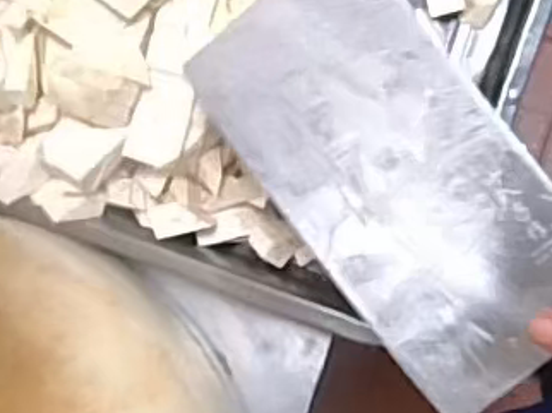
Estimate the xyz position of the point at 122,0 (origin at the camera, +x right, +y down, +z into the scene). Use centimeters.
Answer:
(-8.6, -11.5, 55.2)

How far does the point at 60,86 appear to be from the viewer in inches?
21.97

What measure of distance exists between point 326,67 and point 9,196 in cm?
23.0

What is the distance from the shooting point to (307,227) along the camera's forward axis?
1.633ft

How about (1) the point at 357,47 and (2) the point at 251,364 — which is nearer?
(1) the point at 357,47

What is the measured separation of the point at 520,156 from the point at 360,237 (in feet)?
0.294

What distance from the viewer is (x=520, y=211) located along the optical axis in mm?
465

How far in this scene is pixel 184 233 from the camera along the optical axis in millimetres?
583

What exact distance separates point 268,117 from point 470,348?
158 mm

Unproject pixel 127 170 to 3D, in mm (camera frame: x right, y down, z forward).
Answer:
(-91, -22, 601)

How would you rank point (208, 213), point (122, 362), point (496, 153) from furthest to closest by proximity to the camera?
point (208, 213), point (122, 362), point (496, 153)

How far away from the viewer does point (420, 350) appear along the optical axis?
480 millimetres

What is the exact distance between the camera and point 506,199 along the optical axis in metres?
0.467

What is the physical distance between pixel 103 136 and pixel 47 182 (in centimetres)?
5.7

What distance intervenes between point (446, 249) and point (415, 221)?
0.021 m

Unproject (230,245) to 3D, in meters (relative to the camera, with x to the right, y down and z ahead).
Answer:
(-0.028, 0.025, 0.605)

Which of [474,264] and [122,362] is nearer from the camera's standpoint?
[474,264]

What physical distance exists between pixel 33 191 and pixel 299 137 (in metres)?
0.195

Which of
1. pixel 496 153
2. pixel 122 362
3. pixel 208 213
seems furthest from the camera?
pixel 208 213

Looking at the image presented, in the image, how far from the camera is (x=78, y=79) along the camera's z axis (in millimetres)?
550

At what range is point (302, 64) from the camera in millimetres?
495

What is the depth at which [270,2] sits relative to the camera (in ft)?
1.630

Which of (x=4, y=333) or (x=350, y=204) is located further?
(x=4, y=333)
